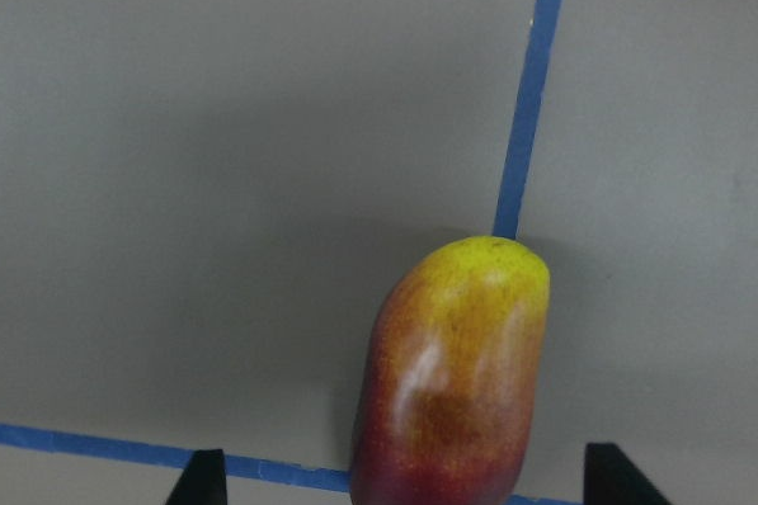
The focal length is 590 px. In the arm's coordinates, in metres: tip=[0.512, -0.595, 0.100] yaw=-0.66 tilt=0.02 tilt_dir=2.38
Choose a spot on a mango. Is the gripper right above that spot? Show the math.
Mango: pixel (441, 437)
Where the gripper would land: (395, 407)
Offset right in the image ~ 0.014 m
Offset up in the image ~ -0.008 m
Image right, in the arm's axes = (cos(yaw), sin(yaw)) = (cos(-0.66), sin(-0.66)) = (0.790, -0.613)
Image up, in the arm's axes = (-sin(yaw), cos(yaw)) = (0.613, 0.790)
Move = offset right * image right + offset up * image up = 0.014 * (0.790, -0.613) + (-0.008) * (0.613, 0.790) = (0.006, -0.015) m
New position = tip + move = (0.512, -0.595) + (0.006, -0.015) = (0.518, -0.610) m
Distance to move = sqrt(0.006**2 + (-0.015)**2) = 0.016 m
Lined up (within 0.02 m)? 0.016 < 0.02, so yes
